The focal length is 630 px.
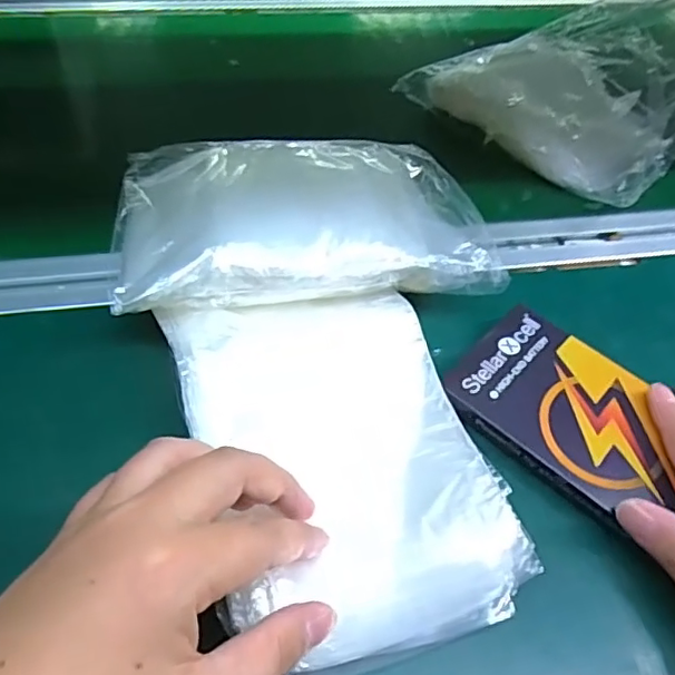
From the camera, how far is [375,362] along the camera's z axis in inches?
12.41

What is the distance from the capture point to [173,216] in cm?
33.3

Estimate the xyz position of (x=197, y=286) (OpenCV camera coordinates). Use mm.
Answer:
(-68, -25, 306)

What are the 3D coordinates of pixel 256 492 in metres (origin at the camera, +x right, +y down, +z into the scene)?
(-0.029, 0.056, 0.226)

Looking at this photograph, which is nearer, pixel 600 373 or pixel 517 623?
pixel 517 623

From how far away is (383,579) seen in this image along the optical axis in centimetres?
24.7

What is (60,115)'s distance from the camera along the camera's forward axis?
2.238ft

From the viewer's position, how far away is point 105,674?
16.3 centimetres

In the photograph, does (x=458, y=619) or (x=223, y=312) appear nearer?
(x=458, y=619)

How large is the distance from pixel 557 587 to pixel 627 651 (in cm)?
3.4

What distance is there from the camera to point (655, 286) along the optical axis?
39.0cm

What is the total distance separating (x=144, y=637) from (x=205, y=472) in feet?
0.18

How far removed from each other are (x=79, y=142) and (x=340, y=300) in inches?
20.30

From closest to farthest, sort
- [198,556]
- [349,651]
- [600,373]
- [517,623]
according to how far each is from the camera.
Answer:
[198,556] → [349,651] → [517,623] → [600,373]

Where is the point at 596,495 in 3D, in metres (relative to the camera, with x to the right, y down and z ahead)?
(0.116, 0.071, 0.282)

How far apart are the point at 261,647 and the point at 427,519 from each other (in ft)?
0.30

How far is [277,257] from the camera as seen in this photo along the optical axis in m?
0.31

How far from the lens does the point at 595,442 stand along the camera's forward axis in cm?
29.6

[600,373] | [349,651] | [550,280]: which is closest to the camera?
[349,651]

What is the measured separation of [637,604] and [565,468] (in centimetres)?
6.1

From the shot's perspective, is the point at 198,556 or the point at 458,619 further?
the point at 458,619

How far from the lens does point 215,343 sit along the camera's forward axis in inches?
11.99

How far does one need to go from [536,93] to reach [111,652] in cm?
43.3
